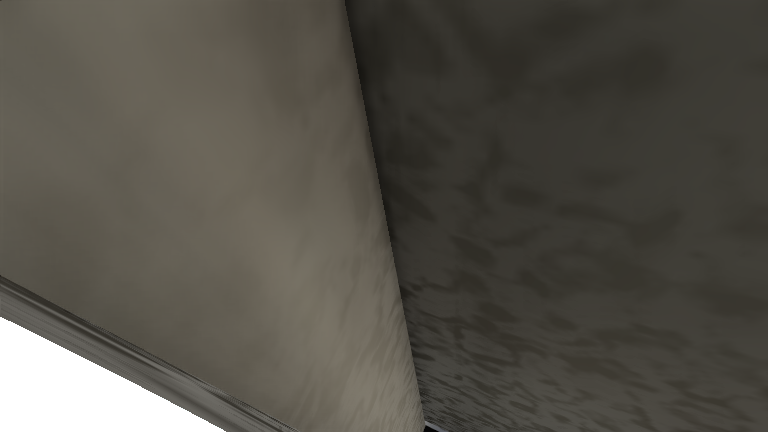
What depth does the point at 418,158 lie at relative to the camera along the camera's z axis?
7.13 inches

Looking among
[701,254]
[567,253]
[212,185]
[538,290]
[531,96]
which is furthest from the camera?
[538,290]

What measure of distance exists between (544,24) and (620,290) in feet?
0.470

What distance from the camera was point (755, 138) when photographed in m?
0.112

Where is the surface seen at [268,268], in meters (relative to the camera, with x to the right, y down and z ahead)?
(-0.041, 0.019, 0.136)

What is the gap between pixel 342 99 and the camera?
0.494ft

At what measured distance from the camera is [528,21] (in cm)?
11.4

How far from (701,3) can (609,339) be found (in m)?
0.200

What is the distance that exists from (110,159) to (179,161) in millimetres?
16

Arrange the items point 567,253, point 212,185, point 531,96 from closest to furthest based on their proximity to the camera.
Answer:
point 212,185, point 531,96, point 567,253

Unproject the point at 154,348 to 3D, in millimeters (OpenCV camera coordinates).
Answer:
(-59, 34, 99)

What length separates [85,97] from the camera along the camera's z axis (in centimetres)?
6.9

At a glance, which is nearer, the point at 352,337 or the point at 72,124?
the point at 72,124

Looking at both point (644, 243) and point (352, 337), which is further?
point (352, 337)

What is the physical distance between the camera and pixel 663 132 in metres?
0.123

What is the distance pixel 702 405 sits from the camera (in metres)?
0.251

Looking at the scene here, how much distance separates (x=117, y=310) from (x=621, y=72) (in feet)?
0.483

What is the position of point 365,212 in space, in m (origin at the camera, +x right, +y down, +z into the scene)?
(-0.010, -0.002, 0.204)

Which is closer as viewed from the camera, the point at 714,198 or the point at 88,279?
the point at 88,279

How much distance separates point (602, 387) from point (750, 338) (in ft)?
0.448

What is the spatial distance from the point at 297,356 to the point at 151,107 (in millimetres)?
129

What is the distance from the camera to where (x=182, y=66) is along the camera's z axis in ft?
0.278

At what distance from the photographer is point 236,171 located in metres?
0.109
